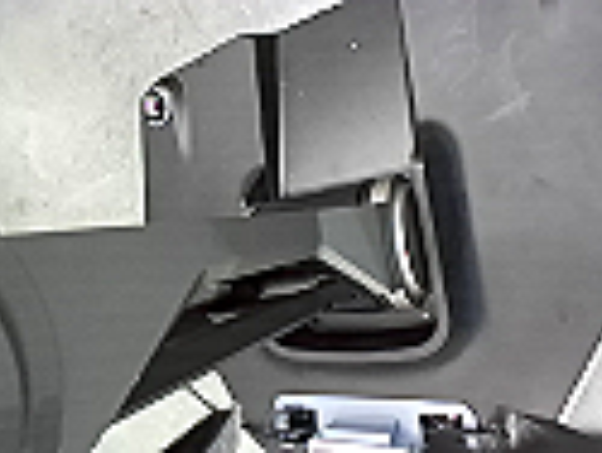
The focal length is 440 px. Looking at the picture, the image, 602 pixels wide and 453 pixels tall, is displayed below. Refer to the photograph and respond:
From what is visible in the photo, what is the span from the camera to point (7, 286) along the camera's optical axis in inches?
4.66

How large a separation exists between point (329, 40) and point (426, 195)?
282 millimetres

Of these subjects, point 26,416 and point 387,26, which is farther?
point 387,26

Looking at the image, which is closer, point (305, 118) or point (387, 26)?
point (387, 26)

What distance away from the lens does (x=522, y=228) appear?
1.211ft

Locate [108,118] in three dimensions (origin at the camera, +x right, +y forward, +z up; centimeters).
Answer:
(-47.7, 109.6, 27.0)

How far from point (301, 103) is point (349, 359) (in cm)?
32.3

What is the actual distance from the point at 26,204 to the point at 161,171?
0.903 meters

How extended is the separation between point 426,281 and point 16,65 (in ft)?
4.564

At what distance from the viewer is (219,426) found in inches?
3.94

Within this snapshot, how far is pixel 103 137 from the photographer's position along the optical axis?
1115 mm

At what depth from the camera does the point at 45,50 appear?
3.929ft

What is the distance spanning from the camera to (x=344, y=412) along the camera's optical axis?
1.483 ft

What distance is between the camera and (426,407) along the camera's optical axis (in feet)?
1.306

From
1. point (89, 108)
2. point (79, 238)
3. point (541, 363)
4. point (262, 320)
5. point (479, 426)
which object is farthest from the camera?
point (89, 108)

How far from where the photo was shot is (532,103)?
37.5cm

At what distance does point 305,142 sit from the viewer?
54.8cm

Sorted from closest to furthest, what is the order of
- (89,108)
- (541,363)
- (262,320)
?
(262,320)
(541,363)
(89,108)

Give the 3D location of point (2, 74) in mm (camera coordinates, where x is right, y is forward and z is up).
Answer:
(-887, 1324, 453)

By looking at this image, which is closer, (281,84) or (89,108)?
(281,84)

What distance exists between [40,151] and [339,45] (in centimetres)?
104.9

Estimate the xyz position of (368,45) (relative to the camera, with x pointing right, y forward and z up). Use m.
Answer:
(0.081, 0.517, 0.217)

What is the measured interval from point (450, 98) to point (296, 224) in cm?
23.0
